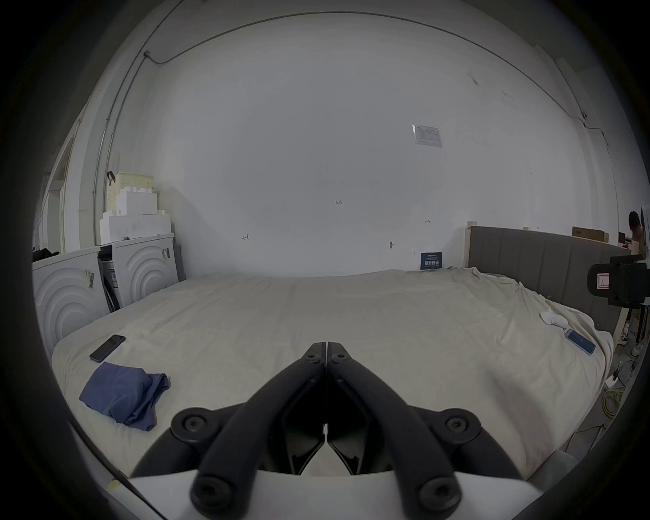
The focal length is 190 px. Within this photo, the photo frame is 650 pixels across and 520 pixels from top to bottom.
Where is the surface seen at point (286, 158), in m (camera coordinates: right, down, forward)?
(-0.259, -0.682, 1.153)

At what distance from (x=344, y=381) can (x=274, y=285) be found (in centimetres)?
98.3

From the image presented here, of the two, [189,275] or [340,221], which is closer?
[340,221]

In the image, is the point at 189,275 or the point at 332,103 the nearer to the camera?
the point at 332,103

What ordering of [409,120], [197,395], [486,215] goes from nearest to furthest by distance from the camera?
[197,395], [409,120], [486,215]

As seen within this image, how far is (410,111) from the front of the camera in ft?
3.403

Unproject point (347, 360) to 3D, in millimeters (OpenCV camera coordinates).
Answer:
(11, 50, 88)

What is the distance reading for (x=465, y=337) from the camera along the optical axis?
431 mm

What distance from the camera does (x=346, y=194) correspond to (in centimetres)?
118.6

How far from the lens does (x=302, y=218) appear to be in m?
1.226

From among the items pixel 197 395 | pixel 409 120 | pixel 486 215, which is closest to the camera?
pixel 197 395

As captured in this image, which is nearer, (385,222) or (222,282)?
(222,282)

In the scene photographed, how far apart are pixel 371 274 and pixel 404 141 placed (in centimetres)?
95.8

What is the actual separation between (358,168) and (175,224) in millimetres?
1489

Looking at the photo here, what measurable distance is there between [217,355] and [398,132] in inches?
60.87

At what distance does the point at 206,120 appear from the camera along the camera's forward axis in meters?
1.083

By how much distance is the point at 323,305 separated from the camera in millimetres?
737

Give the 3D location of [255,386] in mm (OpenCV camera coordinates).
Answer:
(-148, 264, 330)

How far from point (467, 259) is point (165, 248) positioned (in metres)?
2.184

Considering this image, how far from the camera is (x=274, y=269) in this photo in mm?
1293

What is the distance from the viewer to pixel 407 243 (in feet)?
4.027

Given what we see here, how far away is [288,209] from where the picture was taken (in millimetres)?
1218

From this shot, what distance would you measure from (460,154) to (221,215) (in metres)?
1.861
